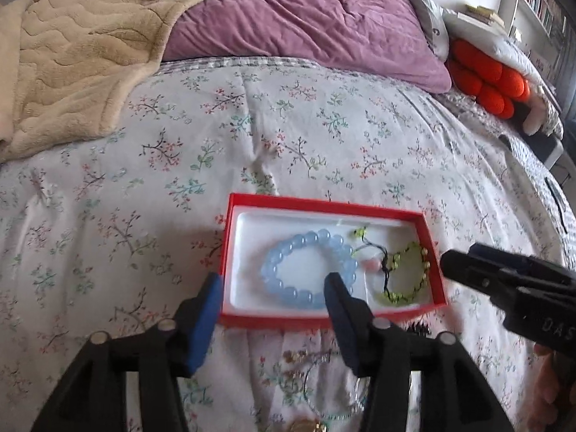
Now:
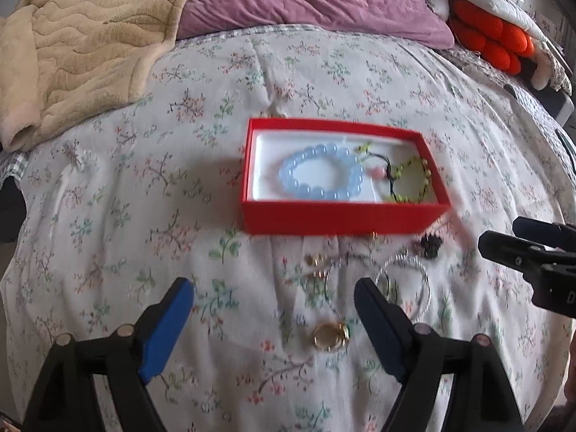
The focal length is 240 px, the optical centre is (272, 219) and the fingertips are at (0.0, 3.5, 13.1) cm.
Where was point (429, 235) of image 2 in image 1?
[418, 323]
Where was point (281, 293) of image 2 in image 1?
[258, 392]
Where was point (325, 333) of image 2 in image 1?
[302, 429]
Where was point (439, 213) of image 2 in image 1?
[432, 308]
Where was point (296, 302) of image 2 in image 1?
[273, 402]
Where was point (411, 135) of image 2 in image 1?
[411, 216]
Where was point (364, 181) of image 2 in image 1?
[357, 277]
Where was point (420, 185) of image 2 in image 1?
[416, 278]
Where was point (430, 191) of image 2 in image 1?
[426, 286]
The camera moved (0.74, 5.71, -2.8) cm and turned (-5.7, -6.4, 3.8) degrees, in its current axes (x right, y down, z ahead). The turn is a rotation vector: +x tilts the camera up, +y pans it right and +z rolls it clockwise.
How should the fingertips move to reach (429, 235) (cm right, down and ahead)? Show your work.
Same point in image 1: (418, 323)
Lens distortion: too large to triangulate
Depth by eye ~ 20.2 cm
Right of the camera ~ 15.8 cm
Down from the camera ~ 1.6 cm
Offset = (right, down, depth) - fingertips = (15.8, 1.6, 20.2) - (0.0, 3.5, 13.1) = (15.8, -1.9, 7.1) cm
Would closing now pinch that exact spot? no
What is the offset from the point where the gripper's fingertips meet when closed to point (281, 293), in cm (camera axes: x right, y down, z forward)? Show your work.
Same point in image 1: (258, 392)
Lens distortion: too large to triangulate
Depth by eye ~ 19.0 cm
Right of the camera ~ 0.8 cm
Down from the camera ~ 6.1 cm
Offset = (right, down, depth) - fingertips = (0.8, 6.1, 19.0) - (0.0, 3.5, 13.1) = (0.8, 2.6, 5.9) cm
Would closing now pinch that exact spot? no
